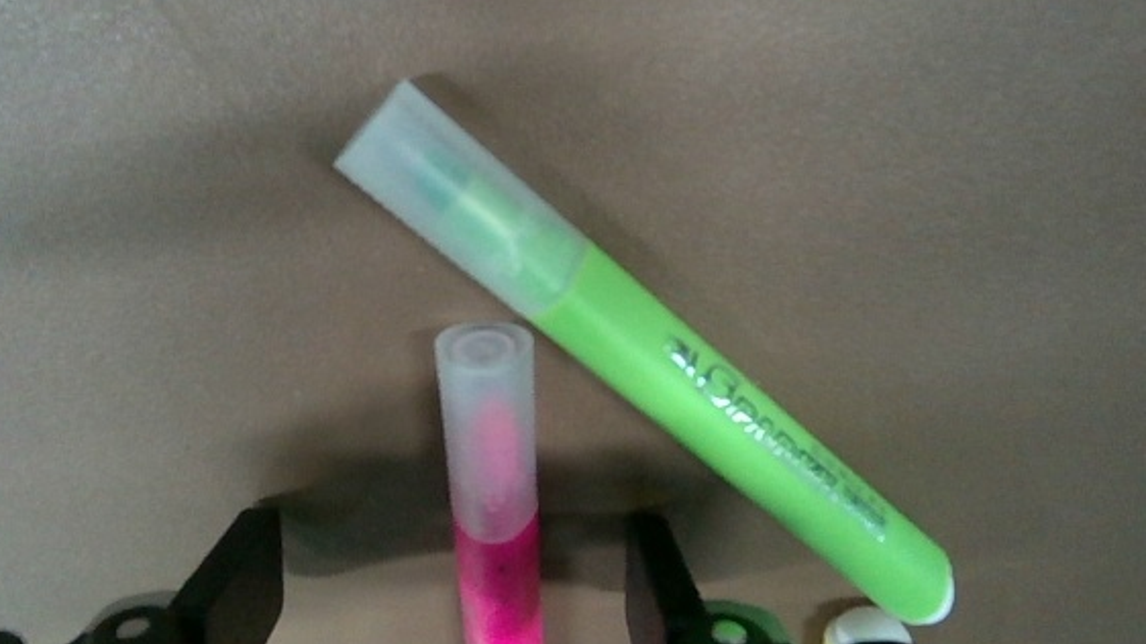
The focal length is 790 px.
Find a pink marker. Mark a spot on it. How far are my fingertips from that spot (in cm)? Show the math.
Where the fingertips would meet: at (449, 578), depth ≈ 16.4 cm
Pink marker: at (486, 361), depth ≈ 12.5 cm
Ahead = object depth - fingertip depth = 12.5 - 16.4 = -3.9 cm
Right of the fingertips ≈ 0.8 cm
Down from the fingertips ≈ -4.9 cm
Distance = sqrt(ahead^2 + right^2 + down^2) = sqrt((-3.9)^2 + 0.8^2 + (-4.9)^2) = 6.3 cm
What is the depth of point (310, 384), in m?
0.141
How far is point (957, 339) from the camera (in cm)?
13.1
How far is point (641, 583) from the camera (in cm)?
13.3
